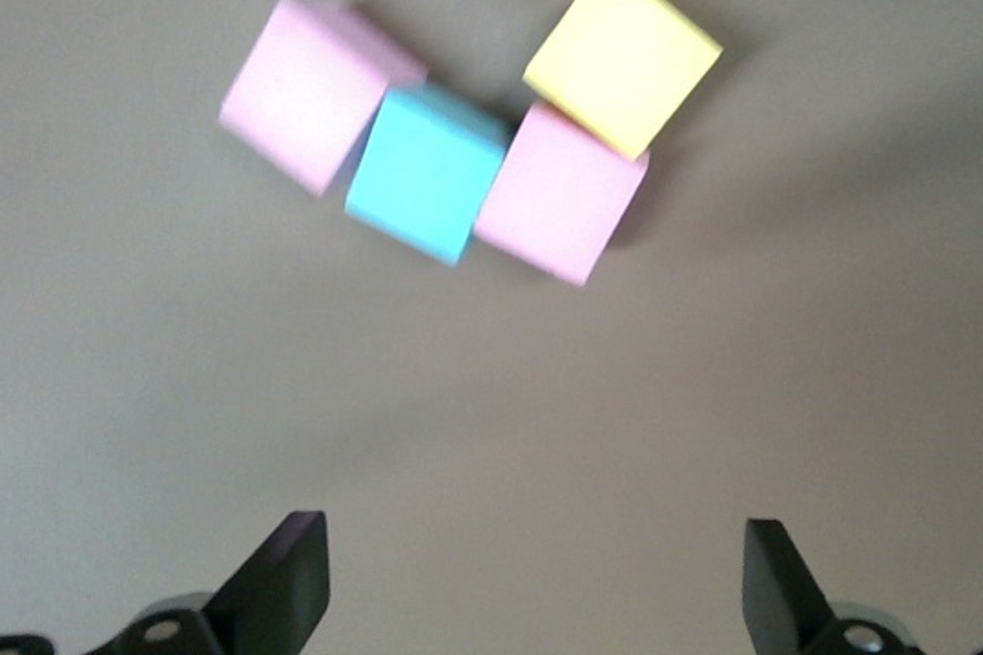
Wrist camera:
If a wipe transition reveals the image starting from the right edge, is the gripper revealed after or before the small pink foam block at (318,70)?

before

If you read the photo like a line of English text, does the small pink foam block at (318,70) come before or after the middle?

before

